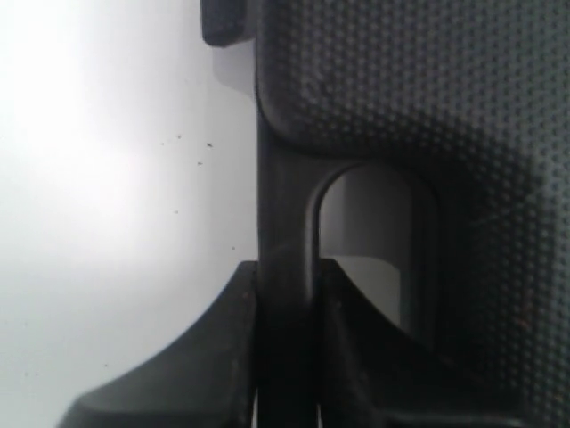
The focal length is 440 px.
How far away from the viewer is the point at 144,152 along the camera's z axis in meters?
0.131

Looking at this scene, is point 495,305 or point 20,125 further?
point 20,125

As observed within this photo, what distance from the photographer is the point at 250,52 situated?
0.127 m

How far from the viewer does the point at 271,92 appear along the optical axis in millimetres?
81

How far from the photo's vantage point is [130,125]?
0.428 ft

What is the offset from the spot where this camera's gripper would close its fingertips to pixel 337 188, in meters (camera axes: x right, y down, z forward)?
(0.014, -0.034, 0.009)

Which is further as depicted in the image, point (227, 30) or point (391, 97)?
point (227, 30)

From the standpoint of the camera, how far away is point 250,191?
5.12 inches

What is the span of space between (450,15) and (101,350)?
0.429ft

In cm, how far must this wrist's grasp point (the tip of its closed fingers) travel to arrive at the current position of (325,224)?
2.7

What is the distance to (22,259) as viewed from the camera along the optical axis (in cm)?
13.6

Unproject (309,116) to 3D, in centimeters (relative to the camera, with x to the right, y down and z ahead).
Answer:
(0.5, -1.4, 7.9)

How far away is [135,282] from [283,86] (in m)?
0.085

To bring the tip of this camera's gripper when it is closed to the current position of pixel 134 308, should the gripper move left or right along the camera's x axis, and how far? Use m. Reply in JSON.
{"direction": "left", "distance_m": 0.047}

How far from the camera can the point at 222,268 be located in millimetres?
132

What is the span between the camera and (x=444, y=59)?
7.6cm

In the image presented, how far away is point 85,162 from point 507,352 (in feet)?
0.389

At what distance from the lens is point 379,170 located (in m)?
0.127

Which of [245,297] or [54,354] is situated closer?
[245,297]

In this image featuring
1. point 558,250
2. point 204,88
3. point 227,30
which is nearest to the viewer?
point 558,250

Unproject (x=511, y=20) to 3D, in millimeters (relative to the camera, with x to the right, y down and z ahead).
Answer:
(39, -30, 75)

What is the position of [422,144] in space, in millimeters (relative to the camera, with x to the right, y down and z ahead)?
(25, -9, 79)

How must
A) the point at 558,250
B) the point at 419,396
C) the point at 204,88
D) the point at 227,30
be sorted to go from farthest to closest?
the point at 204,88, the point at 227,30, the point at 558,250, the point at 419,396

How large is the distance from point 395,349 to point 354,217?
6.0cm

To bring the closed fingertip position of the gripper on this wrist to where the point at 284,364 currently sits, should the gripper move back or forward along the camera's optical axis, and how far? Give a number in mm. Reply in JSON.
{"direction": "back", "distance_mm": 20}

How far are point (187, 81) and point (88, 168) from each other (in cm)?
3.9
